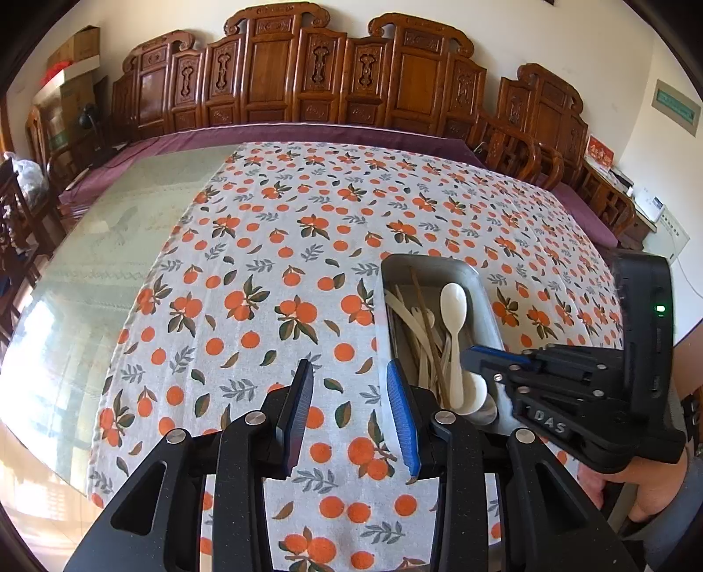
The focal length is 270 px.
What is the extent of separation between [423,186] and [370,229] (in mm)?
213

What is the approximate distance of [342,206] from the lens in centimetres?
43.7

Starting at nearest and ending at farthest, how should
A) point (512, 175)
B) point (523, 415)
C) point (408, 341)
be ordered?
point (523, 415) → point (408, 341) → point (512, 175)

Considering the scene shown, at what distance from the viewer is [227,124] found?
1048 millimetres

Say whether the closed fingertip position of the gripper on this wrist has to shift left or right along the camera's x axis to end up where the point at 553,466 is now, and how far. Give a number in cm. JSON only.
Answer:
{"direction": "right", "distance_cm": 5.9}

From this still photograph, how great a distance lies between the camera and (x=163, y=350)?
0.248 metres

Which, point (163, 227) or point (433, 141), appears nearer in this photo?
point (163, 227)

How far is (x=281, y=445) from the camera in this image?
0.073 metres

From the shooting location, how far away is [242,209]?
410 mm

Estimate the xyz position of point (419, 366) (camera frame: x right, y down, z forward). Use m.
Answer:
(0.071, 0.069, 0.268)

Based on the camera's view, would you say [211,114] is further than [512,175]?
Yes

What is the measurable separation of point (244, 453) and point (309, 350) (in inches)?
8.34

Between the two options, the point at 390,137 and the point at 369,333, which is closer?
the point at 369,333

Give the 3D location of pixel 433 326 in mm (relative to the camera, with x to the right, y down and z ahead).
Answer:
(93, 31, 296)

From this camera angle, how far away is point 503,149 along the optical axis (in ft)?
2.795

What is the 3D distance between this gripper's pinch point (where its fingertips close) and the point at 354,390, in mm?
134

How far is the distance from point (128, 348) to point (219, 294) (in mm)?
139

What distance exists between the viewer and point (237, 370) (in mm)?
250

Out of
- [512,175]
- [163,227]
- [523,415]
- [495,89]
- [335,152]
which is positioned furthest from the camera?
[495,89]

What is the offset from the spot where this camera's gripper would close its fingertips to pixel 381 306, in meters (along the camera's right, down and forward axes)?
(0.029, -0.028, 0.127)

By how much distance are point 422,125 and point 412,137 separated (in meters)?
0.141

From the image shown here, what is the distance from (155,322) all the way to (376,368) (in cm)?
26.8

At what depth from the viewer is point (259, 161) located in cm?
52.9

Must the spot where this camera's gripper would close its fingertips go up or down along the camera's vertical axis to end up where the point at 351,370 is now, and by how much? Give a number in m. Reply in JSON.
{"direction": "down", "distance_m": 0.037}

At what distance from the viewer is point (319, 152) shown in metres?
0.577

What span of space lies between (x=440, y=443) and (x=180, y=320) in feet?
1.007

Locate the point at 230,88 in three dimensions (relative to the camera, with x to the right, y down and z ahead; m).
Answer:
(-0.589, -1.032, 0.926)
